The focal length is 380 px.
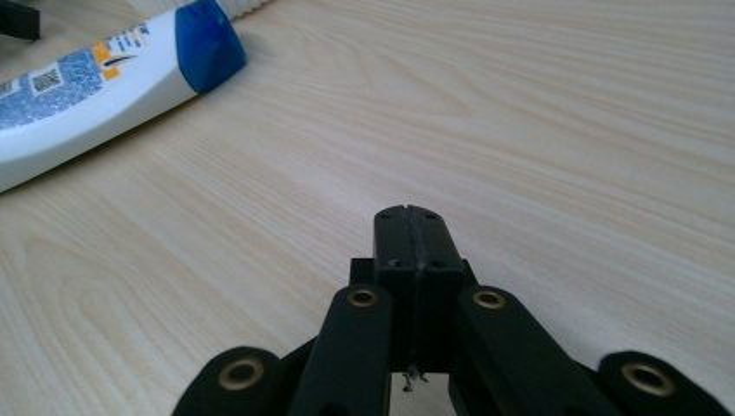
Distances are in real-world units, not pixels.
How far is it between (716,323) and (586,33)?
15.2 centimetres

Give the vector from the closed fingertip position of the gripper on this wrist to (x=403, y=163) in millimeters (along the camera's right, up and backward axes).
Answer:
(8, 27, -60)

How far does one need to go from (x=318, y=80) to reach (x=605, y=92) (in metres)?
0.146

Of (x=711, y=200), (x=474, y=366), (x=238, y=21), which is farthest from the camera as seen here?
(x=238, y=21)

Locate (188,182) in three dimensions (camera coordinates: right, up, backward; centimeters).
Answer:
(-8.9, 1.2, -18.7)

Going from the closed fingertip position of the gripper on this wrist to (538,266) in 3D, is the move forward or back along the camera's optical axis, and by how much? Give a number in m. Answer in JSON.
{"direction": "forward", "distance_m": 0.025}

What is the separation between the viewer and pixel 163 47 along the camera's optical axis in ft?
0.653

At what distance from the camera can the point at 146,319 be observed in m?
0.151

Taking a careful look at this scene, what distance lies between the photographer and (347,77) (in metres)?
0.211

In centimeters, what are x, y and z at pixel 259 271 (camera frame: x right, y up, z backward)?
(-4.4, -2.6, -15.4)

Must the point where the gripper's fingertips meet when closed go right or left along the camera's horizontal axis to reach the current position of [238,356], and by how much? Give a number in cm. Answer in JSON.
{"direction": "left", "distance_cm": 2.9}

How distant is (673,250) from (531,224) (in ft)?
0.155

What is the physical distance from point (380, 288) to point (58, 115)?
0.204m

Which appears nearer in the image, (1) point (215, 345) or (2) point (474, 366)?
(2) point (474, 366)

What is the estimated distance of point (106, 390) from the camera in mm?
138

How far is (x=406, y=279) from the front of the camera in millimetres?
77

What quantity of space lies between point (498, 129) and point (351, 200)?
76 millimetres

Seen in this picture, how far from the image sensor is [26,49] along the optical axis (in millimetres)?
292

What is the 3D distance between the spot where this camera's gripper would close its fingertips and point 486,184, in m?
0.064

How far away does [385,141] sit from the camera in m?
0.181

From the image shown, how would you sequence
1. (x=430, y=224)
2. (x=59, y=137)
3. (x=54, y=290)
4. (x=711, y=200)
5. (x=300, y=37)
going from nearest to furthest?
(x=430, y=224) → (x=711, y=200) → (x=54, y=290) → (x=59, y=137) → (x=300, y=37)

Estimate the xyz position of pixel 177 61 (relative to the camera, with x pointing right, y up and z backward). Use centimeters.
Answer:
(-10.1, 7.8, -20.0)

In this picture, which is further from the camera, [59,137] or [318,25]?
[318,25]

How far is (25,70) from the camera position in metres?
0.274

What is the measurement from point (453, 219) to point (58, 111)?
7.89 inches

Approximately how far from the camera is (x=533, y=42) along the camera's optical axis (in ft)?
0.662

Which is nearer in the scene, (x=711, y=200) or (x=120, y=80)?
(x=711, y=200)
